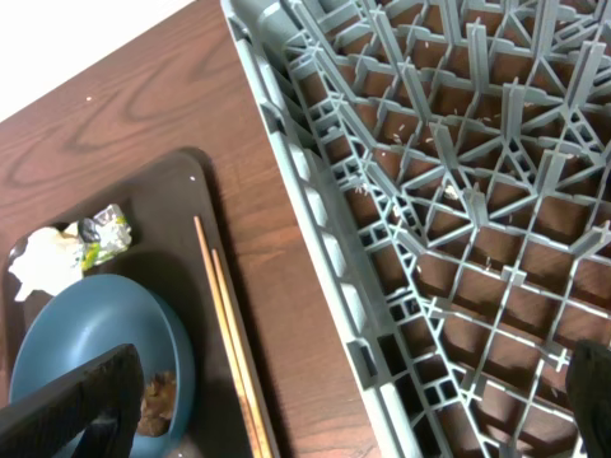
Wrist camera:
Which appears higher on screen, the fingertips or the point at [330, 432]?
The fingertips are higher in the picture.
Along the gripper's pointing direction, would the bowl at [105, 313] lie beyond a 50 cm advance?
no
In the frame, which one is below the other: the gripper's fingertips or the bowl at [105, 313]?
The gripper's fingertips appear below the bowl at [105, 313] in the frame.
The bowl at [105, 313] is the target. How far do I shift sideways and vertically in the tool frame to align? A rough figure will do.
Move 26 cm to the left and 19 cm down.
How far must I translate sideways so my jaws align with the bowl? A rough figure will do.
From here, 26 cm to the left.
